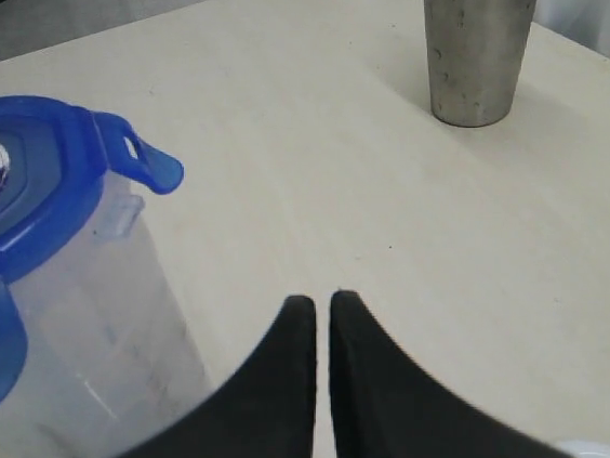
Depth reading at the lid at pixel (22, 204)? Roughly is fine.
Depth: 13 cm.
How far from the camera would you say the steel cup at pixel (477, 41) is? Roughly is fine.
That's 37 cm.
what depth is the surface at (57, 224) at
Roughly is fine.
Around 13 cm.
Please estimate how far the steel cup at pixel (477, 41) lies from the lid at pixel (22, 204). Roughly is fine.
The distance is about 33 cm.
